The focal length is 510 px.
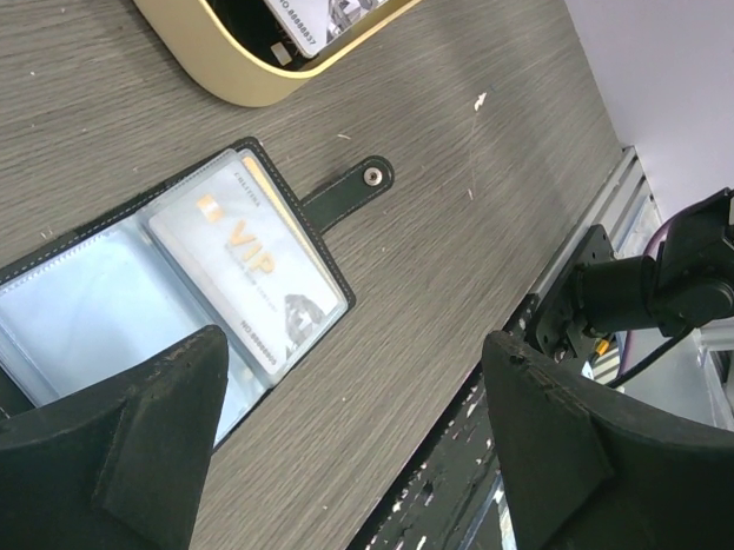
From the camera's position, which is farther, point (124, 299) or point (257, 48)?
point (257, 48)

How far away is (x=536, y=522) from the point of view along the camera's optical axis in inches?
4.10

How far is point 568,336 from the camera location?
0.416m

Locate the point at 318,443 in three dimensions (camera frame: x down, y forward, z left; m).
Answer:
(0.083, 0.251, 0.024)

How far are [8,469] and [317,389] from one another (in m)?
0.203

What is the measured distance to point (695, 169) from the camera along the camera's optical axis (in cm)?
64.0

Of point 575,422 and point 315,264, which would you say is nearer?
point 575,422

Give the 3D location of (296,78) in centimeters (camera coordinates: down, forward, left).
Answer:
(-8.7, 22.4, 3.1)

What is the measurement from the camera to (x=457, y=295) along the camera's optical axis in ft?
1.149

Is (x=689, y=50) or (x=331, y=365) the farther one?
(x=689, y=50)

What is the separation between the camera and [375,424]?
278mm

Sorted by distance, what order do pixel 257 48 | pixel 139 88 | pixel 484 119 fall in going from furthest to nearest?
pixel 484 119, pixel 257 48, pixel 139 88

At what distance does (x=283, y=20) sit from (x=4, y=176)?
0.434 feet

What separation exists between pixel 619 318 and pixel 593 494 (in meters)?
0.388

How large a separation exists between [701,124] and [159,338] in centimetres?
66.5

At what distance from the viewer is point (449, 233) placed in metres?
0.355

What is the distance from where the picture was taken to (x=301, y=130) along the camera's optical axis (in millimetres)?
278

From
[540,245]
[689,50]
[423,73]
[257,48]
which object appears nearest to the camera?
[257,48]

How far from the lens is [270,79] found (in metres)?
0.221

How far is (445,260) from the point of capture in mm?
347

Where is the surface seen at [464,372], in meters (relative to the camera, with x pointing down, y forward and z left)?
(0.065, 0.341, -0.065)

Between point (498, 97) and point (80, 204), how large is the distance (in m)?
0.356

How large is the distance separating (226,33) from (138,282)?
10.4cm
